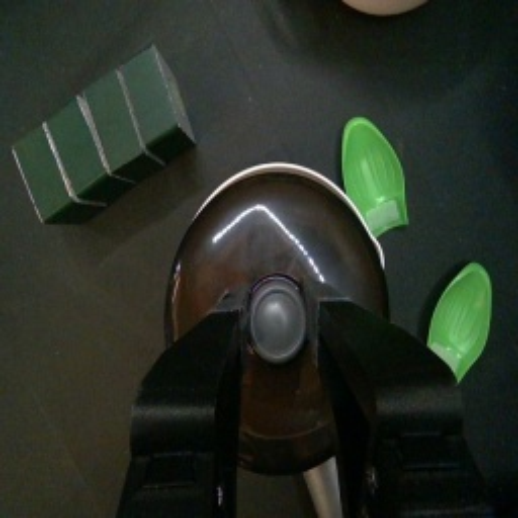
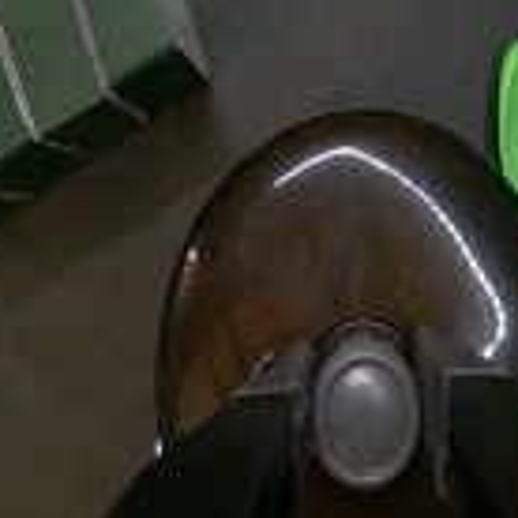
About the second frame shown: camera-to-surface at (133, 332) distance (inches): 8.1
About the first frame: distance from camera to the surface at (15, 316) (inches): 8.7
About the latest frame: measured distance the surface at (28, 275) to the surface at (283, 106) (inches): 3.8
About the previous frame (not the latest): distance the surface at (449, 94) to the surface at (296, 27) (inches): 4.1
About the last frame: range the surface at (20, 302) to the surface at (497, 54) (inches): 6.8
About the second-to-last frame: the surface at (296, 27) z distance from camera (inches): 8.0
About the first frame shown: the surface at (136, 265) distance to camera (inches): 8.4
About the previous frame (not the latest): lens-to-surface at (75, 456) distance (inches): 8.7
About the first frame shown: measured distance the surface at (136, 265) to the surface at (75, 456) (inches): 4.4
